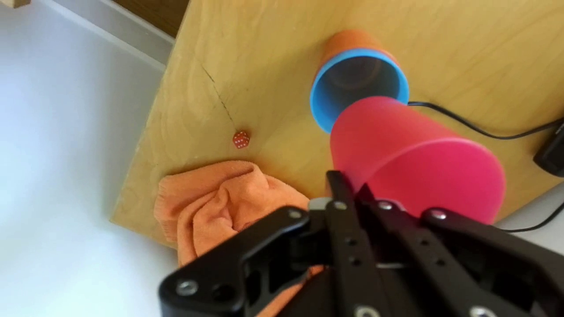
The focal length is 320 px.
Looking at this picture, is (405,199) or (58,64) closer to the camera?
(405,199)

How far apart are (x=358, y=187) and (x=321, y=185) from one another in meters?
0.309

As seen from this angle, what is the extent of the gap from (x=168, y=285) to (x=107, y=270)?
563 millimetres

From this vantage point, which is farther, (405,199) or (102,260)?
(102,260)

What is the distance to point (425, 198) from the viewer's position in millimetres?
191

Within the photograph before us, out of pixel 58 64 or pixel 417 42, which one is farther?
pixel 58 64

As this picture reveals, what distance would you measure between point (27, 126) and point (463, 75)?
763 mm

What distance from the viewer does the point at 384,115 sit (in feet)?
0.573

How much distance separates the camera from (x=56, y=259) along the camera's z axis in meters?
0.522

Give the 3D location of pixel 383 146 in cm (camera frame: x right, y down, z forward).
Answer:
(4.4, -0.6, 14.5)

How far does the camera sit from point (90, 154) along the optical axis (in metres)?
0.681

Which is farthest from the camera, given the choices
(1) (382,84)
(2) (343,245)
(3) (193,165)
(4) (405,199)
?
(3) (193,165)

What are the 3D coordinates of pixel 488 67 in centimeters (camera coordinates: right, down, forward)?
(21.0, -9.5, 33.3)

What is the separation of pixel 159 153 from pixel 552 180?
51.4cm

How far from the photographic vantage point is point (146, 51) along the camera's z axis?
1.039 m

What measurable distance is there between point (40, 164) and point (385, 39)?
25.21 inches

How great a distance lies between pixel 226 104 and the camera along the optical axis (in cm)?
38.7

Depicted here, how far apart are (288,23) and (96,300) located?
509 mm

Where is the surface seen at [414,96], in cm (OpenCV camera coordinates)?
(14.4, -7.0, 36.0)

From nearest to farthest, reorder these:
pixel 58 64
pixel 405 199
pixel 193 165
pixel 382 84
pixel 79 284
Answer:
pixel 405 199 → pixel 382 84 → pixel 193 165 → pixel 79 284 → pixel 58 64

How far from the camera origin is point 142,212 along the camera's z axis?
524mm

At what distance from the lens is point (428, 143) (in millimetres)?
134

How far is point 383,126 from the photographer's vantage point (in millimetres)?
162
